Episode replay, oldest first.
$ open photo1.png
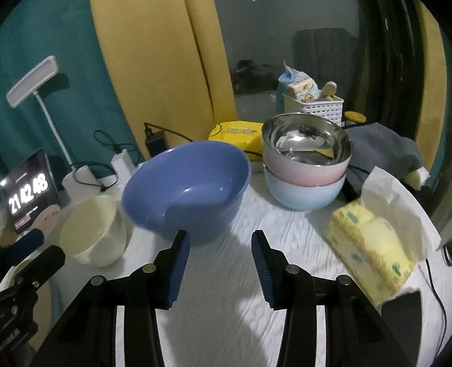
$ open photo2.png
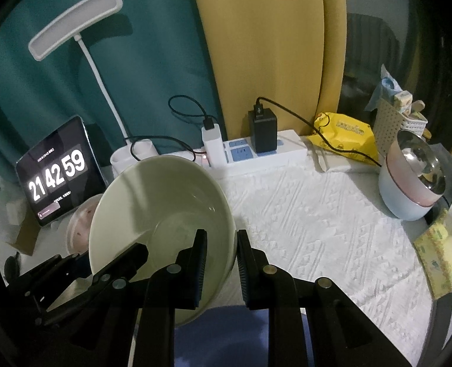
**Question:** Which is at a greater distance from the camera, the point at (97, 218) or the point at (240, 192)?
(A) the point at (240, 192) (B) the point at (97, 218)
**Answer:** A

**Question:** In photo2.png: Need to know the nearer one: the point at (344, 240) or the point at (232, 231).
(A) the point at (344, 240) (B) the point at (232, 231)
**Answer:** B

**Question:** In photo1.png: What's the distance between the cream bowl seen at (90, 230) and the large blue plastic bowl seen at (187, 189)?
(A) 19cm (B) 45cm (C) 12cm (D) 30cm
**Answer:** A

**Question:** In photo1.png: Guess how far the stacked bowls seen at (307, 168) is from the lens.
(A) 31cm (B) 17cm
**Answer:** B

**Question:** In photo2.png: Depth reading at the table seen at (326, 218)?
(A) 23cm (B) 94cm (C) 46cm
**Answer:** A

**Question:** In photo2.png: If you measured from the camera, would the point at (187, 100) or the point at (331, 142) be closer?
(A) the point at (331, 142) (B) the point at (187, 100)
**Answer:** A

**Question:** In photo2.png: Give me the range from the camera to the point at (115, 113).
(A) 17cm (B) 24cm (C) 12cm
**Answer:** B

